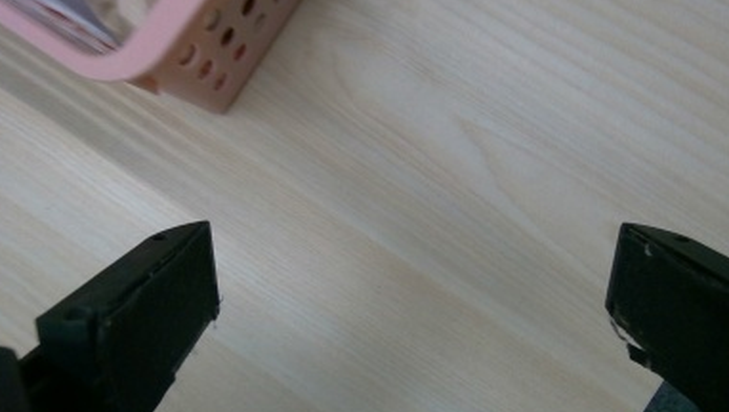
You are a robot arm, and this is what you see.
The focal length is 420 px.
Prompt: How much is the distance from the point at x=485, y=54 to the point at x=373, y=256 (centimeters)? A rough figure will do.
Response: 11 cm

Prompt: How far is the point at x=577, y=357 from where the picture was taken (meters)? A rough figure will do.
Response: 0.19 m

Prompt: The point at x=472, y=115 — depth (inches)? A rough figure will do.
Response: 8 in

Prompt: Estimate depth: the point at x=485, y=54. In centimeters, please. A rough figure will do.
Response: 19 cm

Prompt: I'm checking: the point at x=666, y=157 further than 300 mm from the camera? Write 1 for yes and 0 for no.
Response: 0

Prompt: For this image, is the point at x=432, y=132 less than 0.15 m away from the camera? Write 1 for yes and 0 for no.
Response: 0

